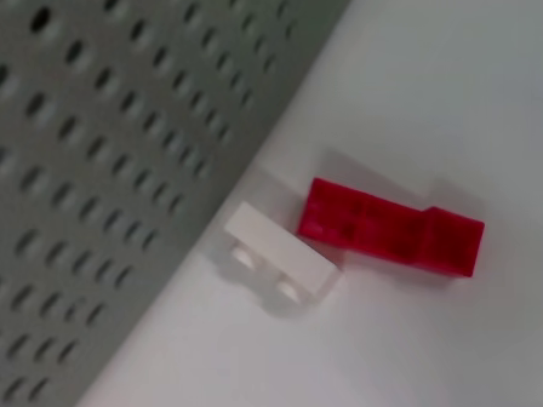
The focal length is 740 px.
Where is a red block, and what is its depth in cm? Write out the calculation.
Pixel: (392, 229)
Endpoints: (304, 206), (478, 252)
Span in the image = sqrt((478 - 304)^2 + (252 - 206)^2) = 180 px
True span ≈ 4.7 cm
Distance from the camera = focal length * true span / span in the image = 740 * 4.7 / 180 = 19.3 cm
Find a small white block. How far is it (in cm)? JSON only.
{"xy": [283, 258], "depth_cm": 19.1}
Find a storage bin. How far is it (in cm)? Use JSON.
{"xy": [119, 101], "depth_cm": 13.1}
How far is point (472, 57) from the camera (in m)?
0.214
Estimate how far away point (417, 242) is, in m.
0.194
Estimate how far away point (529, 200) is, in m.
0.204
